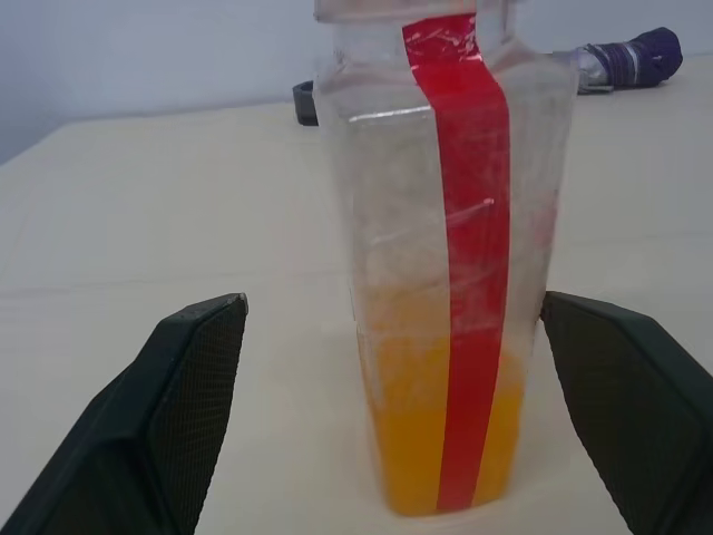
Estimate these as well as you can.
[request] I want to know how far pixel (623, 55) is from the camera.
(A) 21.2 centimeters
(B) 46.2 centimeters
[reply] (B) 46.2 centimeters
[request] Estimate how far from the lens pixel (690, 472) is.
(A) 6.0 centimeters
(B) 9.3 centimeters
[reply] (A) 6.0 centimeters
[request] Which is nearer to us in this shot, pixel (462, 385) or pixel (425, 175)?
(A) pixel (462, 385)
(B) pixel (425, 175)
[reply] (B) pixel (425, 175)
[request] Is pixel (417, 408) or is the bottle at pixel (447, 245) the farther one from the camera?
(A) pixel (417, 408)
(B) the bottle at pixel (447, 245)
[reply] (A) pixel (417, 408)
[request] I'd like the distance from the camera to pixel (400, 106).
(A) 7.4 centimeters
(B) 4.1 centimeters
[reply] (A) 7.4 centimeters
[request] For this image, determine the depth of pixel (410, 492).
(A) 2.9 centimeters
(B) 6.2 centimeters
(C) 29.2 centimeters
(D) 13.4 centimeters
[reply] (D) 13.4 centimeters
